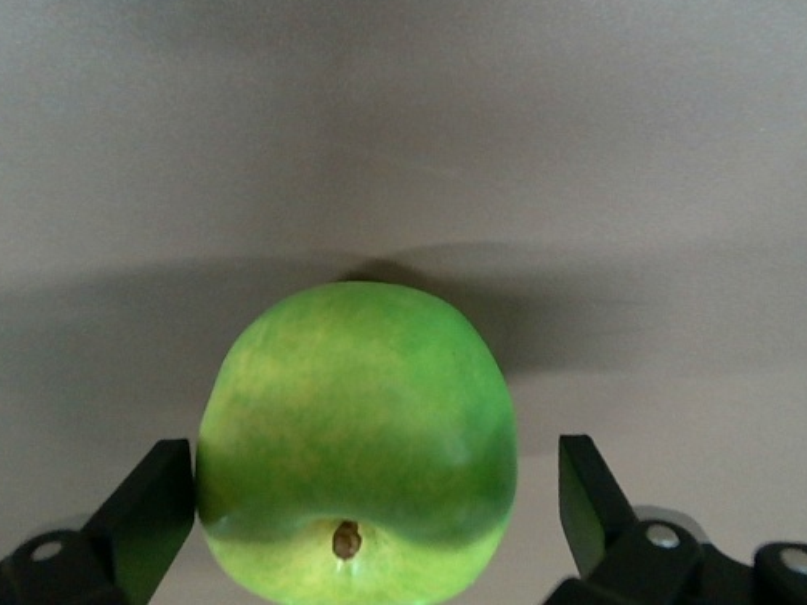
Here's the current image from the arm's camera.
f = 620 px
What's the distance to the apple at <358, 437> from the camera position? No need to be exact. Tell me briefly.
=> Roughly 5 inches from the viewpoint.
